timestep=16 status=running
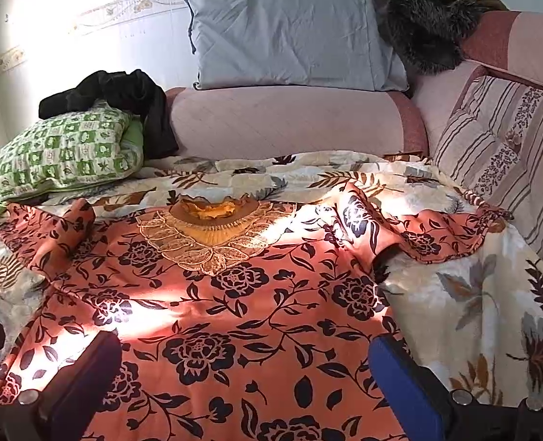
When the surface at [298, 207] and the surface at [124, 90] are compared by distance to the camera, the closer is the surface at [298, 207].
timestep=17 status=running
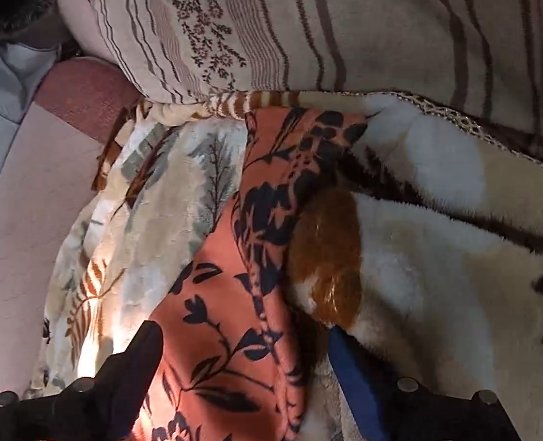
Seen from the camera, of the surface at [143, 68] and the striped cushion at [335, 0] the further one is the surface at [143, 68].
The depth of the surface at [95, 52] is 37.7 centimetres.
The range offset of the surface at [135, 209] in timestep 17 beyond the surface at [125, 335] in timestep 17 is 7.7 centimetres.
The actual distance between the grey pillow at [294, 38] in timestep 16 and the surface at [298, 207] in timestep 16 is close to 54.2 centimetres.
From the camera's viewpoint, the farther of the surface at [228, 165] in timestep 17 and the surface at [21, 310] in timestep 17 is the surface at [21, 310] in timestep 17.
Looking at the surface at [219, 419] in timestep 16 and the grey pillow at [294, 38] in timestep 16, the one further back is the grey pillow at [294, 38] in timestep 16.
